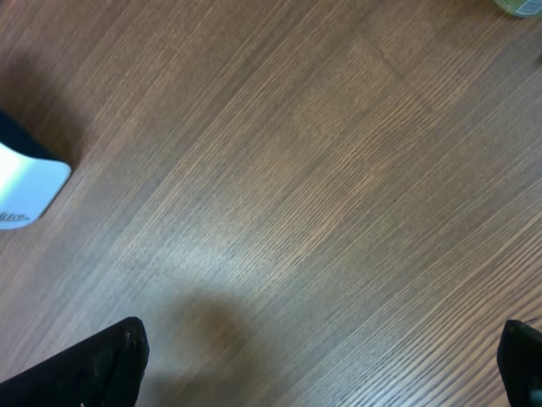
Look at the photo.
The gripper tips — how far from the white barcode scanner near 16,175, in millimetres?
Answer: 348
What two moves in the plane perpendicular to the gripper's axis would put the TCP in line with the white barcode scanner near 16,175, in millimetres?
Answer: 267 left / 38 down
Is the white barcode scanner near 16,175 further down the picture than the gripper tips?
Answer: no
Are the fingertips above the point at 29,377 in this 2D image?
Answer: yes
